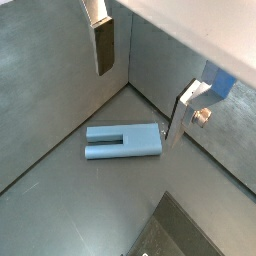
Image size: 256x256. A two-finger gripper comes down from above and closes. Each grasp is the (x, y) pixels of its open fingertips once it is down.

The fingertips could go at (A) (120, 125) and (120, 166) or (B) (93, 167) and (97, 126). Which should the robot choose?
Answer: A

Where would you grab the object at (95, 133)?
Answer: [[123, 123], [123, 169]]

